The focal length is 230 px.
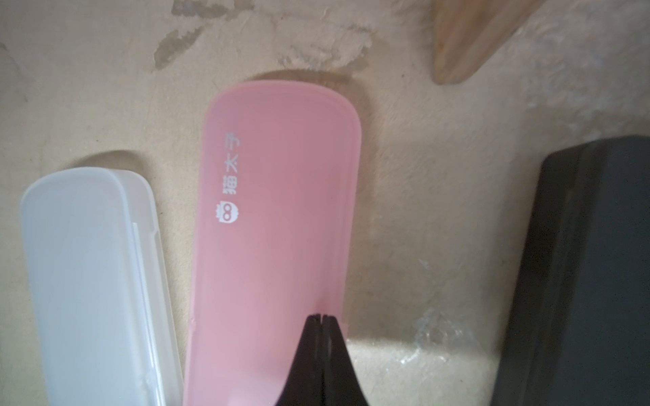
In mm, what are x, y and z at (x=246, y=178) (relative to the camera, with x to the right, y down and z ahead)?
(-36, -11, 112)

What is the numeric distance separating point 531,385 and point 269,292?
110 millimetres

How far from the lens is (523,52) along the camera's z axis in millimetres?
99

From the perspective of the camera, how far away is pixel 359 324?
4.60 inches

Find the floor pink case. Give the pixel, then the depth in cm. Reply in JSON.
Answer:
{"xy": [278, 210], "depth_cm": 11.1}

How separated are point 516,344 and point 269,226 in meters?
0.117

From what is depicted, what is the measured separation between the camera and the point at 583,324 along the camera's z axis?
79 mm

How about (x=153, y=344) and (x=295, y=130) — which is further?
(x=153, y=344)

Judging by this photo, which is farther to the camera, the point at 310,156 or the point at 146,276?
the point at 146,276

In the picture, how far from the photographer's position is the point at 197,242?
0.394 ft

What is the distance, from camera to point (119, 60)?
0.439 feet

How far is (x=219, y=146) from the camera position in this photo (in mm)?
114

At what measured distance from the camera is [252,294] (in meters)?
0.114

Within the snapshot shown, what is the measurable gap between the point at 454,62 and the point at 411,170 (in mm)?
43

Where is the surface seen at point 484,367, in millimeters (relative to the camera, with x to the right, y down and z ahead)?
(77, 73, 107)

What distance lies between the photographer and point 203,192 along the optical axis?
0.391ft

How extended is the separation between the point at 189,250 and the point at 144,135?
0.222 feet
